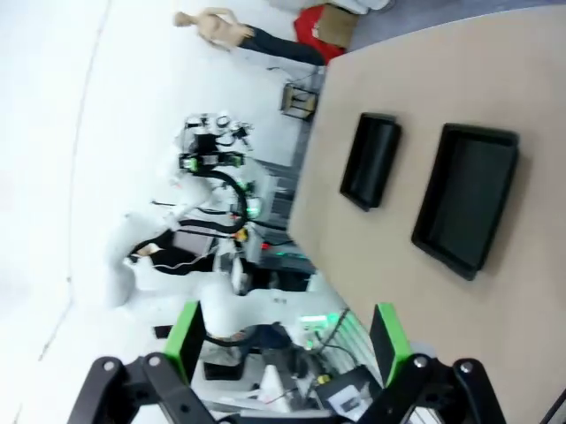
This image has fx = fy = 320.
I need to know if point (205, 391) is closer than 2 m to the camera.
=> Nope.
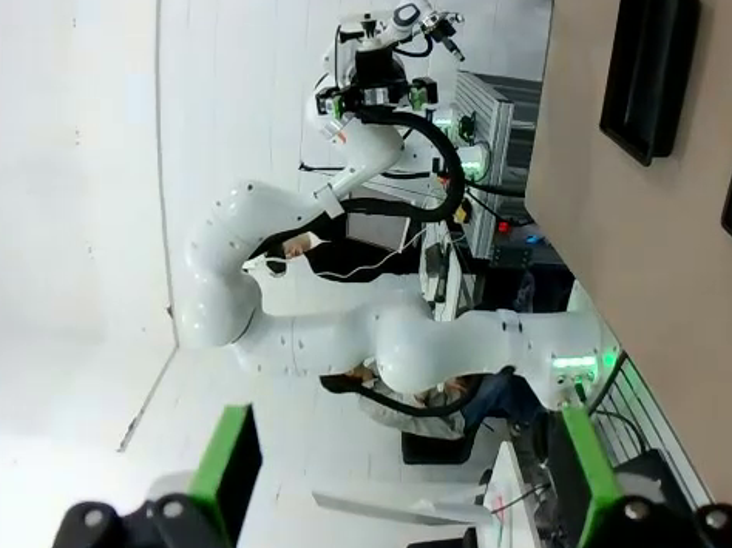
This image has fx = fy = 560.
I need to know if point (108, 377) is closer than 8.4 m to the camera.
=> Yep.
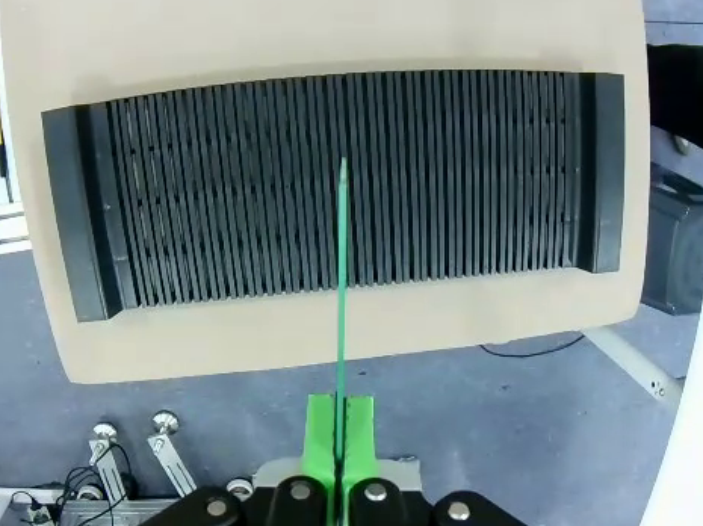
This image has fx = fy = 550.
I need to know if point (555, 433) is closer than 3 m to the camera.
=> Yep.
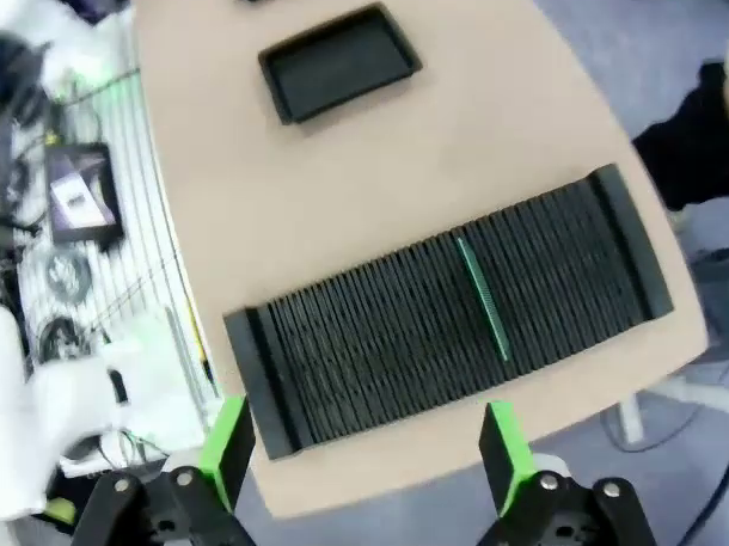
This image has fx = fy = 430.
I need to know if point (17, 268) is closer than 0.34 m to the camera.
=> Nope.
